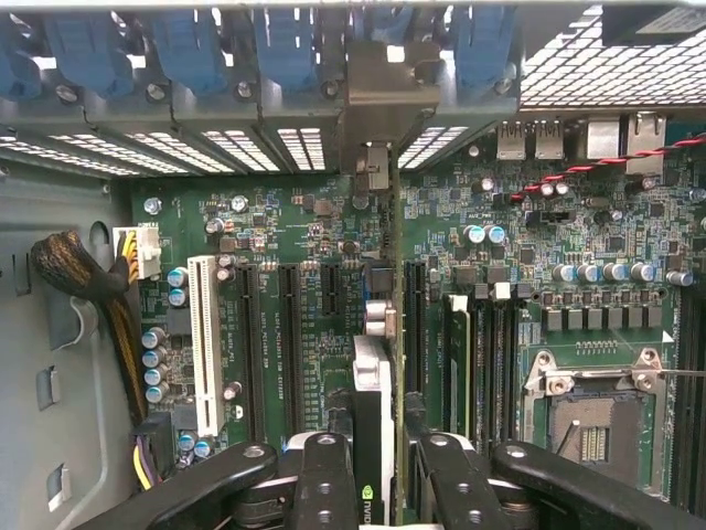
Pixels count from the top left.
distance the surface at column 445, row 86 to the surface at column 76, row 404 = 18.1 cm
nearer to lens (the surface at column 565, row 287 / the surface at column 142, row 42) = the surface at column 142, row 42
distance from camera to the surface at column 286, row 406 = 22.1 cm
